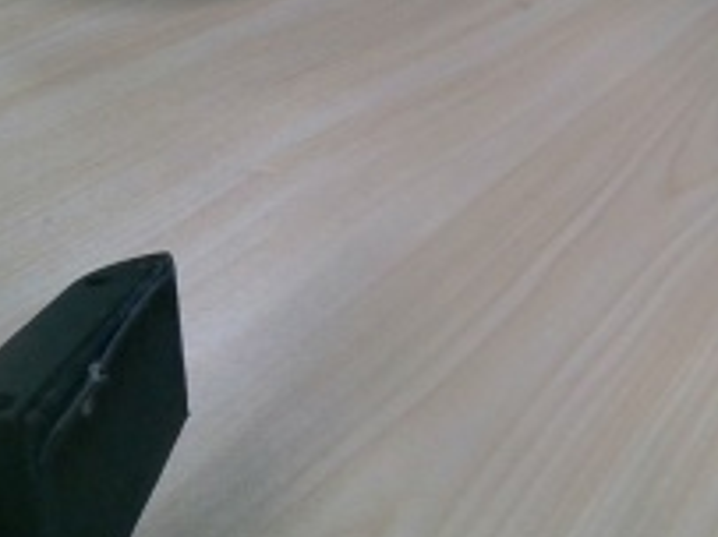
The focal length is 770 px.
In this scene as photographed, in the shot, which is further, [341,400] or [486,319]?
[486,319]

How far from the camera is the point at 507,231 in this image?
20.0cm

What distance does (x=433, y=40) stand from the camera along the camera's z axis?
23.2 centimetres

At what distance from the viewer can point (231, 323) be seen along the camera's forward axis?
16.2cm

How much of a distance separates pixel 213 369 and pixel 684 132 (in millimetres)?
180

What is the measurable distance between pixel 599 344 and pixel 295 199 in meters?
0.08

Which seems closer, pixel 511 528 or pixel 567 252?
pixel 511 528

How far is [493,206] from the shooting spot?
203 mm

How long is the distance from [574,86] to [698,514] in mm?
135

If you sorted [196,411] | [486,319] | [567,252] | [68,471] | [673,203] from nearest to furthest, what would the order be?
1. [68,471]
2. [196,411]
3. [486,319]
4. [567,252]
5. [673,203]

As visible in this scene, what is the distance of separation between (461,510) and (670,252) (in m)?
0.11

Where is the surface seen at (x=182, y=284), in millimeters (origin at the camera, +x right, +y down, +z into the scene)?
(-37, 3, 163)

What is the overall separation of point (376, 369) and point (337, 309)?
1.6 centimetres

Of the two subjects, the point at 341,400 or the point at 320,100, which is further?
the point at 320,100

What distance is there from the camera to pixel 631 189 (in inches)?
8.89

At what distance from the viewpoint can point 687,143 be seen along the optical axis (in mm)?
247

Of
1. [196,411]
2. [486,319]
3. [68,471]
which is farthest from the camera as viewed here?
[486,319]

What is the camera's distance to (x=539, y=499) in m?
0.16

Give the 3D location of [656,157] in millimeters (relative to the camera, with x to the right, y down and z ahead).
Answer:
(94, -35, 237)

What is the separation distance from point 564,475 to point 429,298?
1.95 inches

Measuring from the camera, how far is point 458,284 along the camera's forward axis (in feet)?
0.61

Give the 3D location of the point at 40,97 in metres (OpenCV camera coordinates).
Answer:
(-0.072, -0.039, 0.176)

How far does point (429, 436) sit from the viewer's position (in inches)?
6.39
